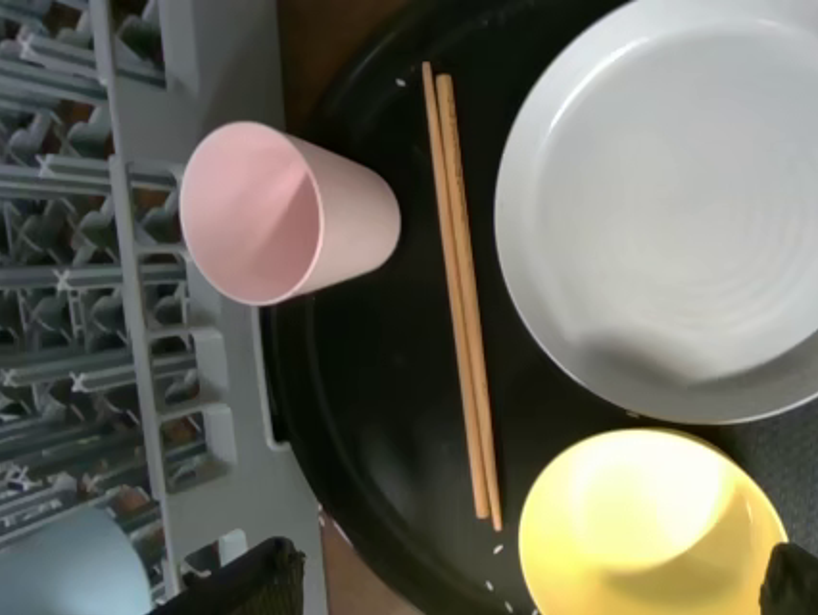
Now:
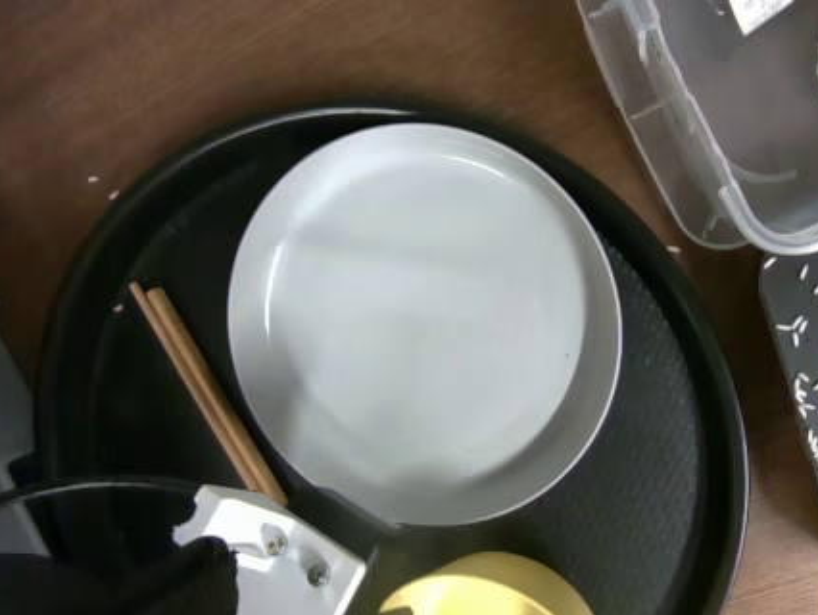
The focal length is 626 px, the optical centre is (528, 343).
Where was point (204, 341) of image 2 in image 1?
[468, 143]
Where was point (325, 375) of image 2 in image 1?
[572, 220]
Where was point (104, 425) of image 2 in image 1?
hidden
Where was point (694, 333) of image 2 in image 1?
out of view
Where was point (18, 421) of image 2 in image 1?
hidden
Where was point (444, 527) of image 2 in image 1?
[622, 413]
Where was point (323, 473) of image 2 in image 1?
[533, 313]
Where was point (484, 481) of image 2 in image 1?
[685, 385]
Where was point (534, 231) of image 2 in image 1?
out of view
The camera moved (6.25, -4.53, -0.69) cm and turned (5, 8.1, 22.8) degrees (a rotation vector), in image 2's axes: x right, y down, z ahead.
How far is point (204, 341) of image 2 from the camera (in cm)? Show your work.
In image 1: (468, 143)
Lens distortion: small
Corrected for the turn = (468, 143) rotated by (-5, -8.1, -22.8) degrees = (318, 251)
Parallax in x = 318 - 204 = 114 px
Pixels from centre = 318 - 528 = -210 px
Depth = (focal length · move right - pixels from centre · move ahead) / parallax = (626 · 6.25 - (-210) · (-0.69)) / 114 = (3912.5 - 144.9) / 114 = 3767.6 / 114 = 33.0 cm
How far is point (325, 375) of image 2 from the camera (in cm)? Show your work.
In image 1: (572, 220)
Lens distortion: small
Corrected for the turn = (572, 220) rotated by (-5, -8.1, -22.8) degrees = (446, 284)
Parallax in x = 446 - 325 = 121 px
Pixels from centre = 446 - 528 = -82 px
Depth = (focal length · move right - pixels from centre · move ahead) / parallax = (626 · 6.25 - (-82) · (-0.69)) / 121 = (3912.5 - 56.58) / 121 = 3855.92 / 121 = 31.9 cm
